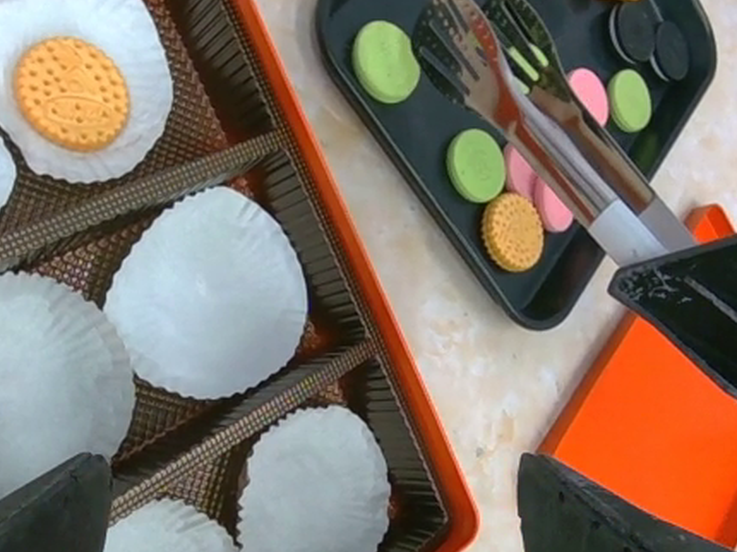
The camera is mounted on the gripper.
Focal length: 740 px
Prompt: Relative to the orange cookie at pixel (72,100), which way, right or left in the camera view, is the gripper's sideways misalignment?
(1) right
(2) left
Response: (1) right

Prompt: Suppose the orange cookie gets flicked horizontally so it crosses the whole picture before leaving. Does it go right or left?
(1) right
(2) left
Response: (1) right

